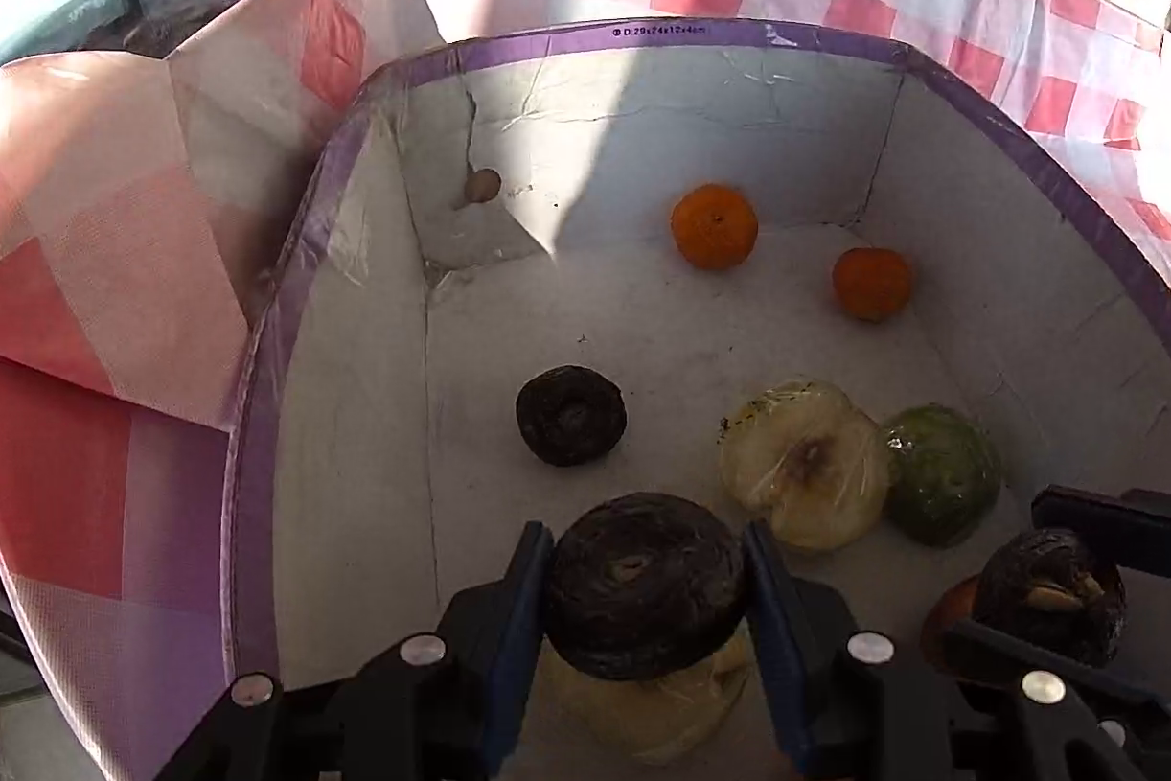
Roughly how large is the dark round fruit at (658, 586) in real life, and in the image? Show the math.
True span ≈ 3.5 cm
Opposite edges: (547, 586), (744, 586)
Span in the image = 744 − 547 = 197 px
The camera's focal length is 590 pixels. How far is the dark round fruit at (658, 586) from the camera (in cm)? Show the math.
Depth = focal length × true span / span in the image = 590 × 3.5 / 197 = 10.5 cm
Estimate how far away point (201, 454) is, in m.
0.099
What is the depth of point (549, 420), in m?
0.209
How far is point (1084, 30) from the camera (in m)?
0.317
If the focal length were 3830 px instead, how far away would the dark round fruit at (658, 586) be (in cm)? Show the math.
Depth = focal length × true span / span in the image = 3830 × 3.5 / 197 = 68.0 cm
